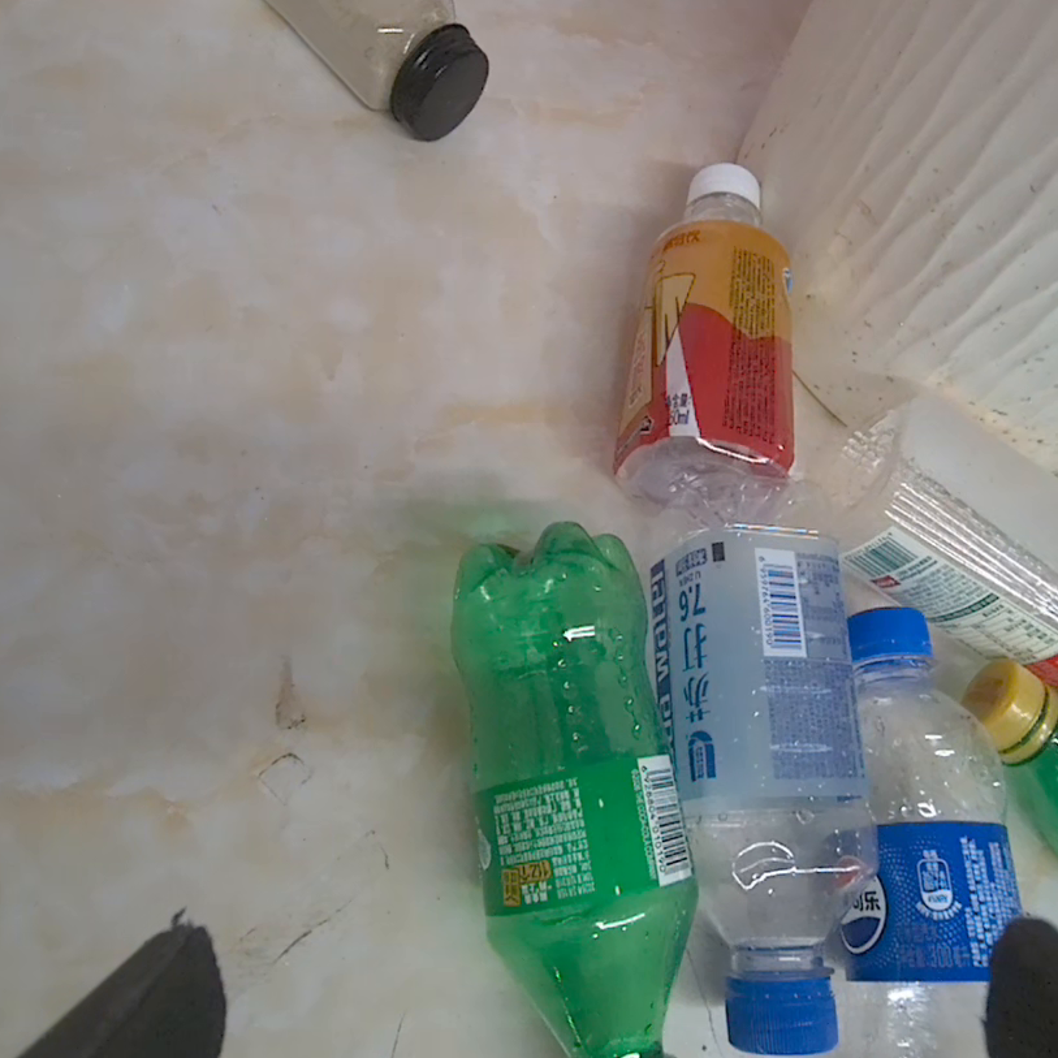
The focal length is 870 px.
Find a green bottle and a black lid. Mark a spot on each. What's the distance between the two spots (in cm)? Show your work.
Green bottle: pixel (586, 858), depth ≈ 22.5 cm
Black lid: pixel (439, 82), depth ≈ 33.7 cm
Difference across the image ≈ 24.3 cm
Depth difference = 33.7 - 22.5 = 11.2 cm
Straight-line distance = sqrt(difference across the image^2 + depth difference^2) = sqrt(24.3^2 + 11.2^2) = 26.8 cm
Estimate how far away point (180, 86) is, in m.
0.336
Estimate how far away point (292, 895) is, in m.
0.254
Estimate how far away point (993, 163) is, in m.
0.259
